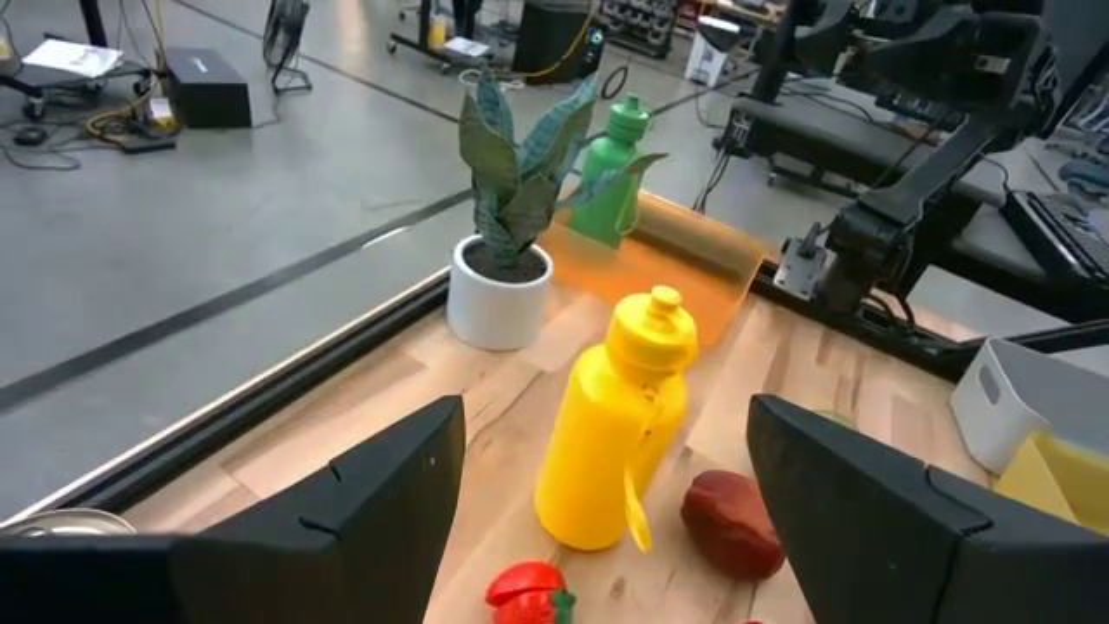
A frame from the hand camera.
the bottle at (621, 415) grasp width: 7 cm
